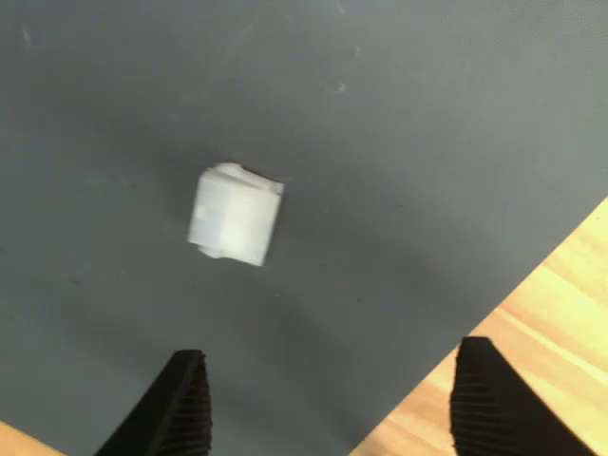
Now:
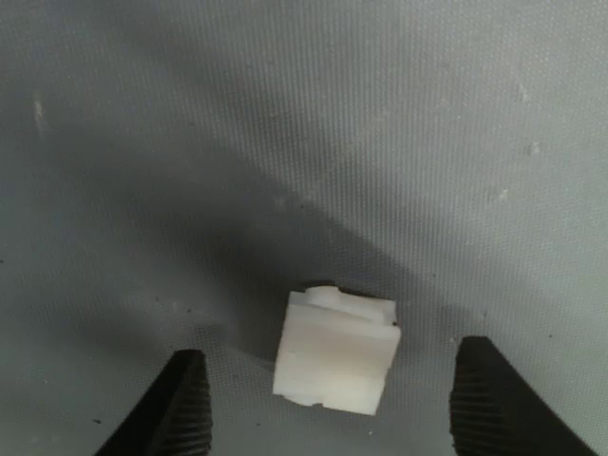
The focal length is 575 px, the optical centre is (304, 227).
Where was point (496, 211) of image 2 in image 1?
[339, 108]
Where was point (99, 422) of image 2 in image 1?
[77, 282]
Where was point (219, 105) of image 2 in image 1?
[139, 32]
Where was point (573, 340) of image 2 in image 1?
[417, 216]
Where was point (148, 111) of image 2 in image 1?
[94, 38]
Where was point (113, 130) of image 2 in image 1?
[73, 52]
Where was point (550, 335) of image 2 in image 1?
[399, 212]
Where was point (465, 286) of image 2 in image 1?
[327, 170]
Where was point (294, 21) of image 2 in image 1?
out of view
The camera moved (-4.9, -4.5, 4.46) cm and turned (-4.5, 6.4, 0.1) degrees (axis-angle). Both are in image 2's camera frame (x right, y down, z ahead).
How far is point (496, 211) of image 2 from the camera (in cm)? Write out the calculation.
Same point in image 1: (339, 108)
Lens distortion: small
With the camera's turn undone = (339, 108) rotated by (4.5, -6.4, -0.1) degrees = (274, 60)
Shift in x = 274 − 496 = -222 px
Pixels from centre = 274 − 304 = -30 px
Depth = (focal length × move right − pixels from centre × move ahead) / shift = (575 × (-4.9) − (-30) × 4.46) / (-222) = (-2817.5 − (-133.8)) / (-222) = -2683.7 / (-222) = 12.1 cm
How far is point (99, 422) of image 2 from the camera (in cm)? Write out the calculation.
Same point in image 1: (77, 282)
Lens distortion: small
With the camera's turn undone = (77, 282) rotated by (4.5, -6.4, -0.1) degrees = (0, 239)
Shift in y = 239 − 422 = -183 px
Pixels from centre = 239 − 227 = 12 px
Depth = (focal length × move down − pixels from centre × move ahead) / shift = (575 × (-4.5) − 12 × 4.46) / (-183) = (-2587.5 − 53.52) / (-183) = -2641.02 / (-183) = 14.4 cm
